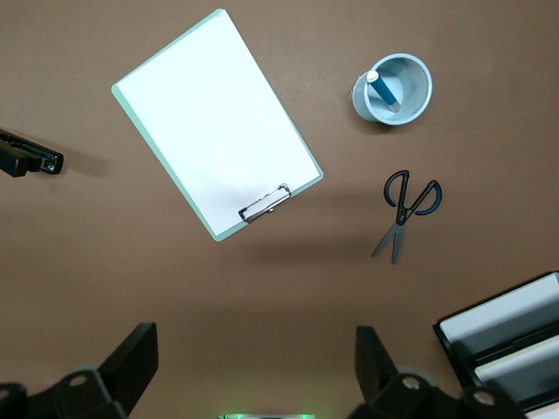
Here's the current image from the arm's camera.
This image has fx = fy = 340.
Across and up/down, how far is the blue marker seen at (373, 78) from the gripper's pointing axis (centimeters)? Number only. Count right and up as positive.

(12.9, 19.5)

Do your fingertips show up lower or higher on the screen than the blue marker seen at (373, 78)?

lower

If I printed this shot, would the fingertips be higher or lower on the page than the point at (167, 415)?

higher

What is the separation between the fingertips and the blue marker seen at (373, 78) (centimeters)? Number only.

36.8

